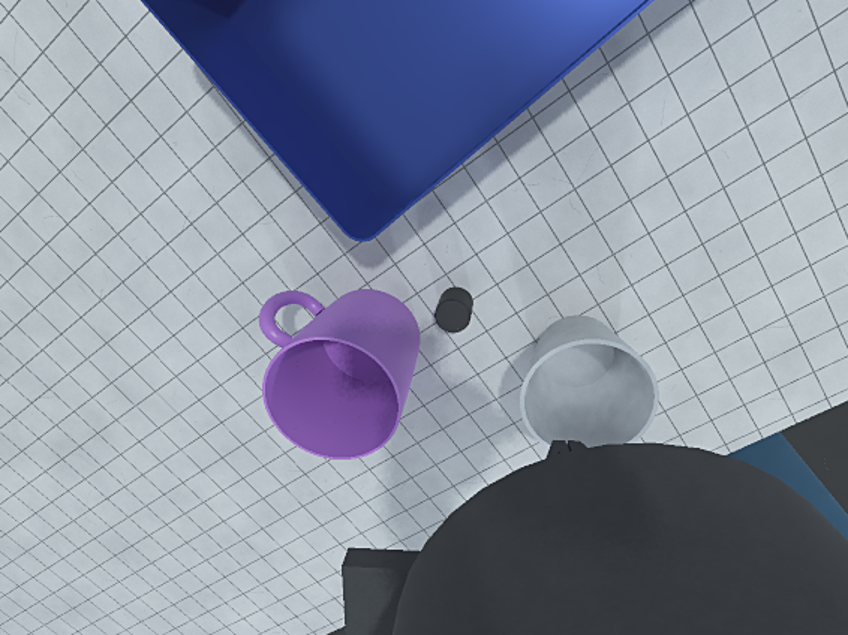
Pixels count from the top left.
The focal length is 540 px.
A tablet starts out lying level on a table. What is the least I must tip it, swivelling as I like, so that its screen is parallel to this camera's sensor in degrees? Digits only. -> 23
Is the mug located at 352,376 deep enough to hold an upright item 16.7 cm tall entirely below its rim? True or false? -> False
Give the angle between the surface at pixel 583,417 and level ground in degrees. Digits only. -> 80
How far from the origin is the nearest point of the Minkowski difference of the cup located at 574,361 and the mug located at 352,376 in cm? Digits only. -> 7.5
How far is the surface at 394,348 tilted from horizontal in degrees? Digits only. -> 88
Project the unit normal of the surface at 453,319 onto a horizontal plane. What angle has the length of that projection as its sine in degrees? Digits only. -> 0
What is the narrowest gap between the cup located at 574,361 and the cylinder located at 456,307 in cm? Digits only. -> 5.2
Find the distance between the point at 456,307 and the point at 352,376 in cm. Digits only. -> 11.6
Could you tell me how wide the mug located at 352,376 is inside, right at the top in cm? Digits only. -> 8.5
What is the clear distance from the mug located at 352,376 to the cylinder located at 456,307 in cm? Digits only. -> 2.1
